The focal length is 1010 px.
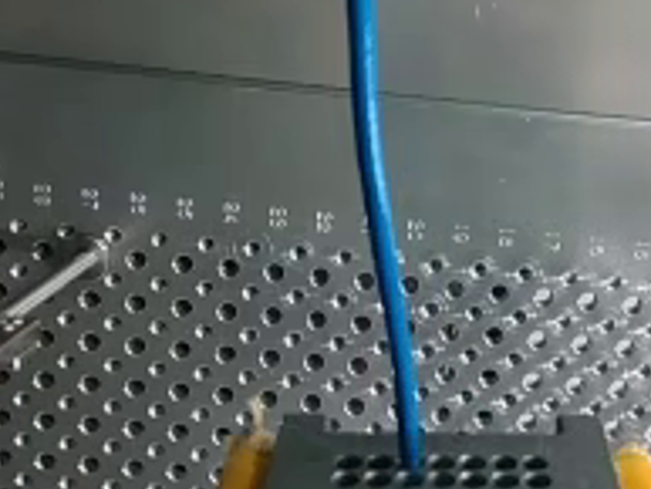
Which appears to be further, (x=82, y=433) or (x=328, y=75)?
(x=82, y=433)

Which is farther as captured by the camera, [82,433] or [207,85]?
[82,433]

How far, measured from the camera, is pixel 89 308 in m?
0.463

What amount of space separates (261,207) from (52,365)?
0.397 feet

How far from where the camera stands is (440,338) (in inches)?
17.79

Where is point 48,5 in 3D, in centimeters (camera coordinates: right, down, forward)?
(-11.1, -9.6, 43.5)

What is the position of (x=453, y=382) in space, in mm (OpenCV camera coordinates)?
(58, 63, 456)

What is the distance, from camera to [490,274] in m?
0.443

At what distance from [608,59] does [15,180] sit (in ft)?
0.838

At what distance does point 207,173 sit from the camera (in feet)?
1.460

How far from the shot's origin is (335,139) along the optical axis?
0.437 meters

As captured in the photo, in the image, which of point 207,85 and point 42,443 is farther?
point 42,443

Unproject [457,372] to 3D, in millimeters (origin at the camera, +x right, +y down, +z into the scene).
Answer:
(59, 58, 455)

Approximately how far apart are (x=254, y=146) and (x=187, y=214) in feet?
0.138

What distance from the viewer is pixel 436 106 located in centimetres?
42.9

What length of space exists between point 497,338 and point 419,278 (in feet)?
0.151

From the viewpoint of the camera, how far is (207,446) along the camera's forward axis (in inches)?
18.62

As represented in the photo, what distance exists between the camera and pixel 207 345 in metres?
0.462

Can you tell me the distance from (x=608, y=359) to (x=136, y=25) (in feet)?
0.812

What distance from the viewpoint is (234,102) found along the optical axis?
0.437m

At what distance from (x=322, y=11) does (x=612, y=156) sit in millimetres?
135
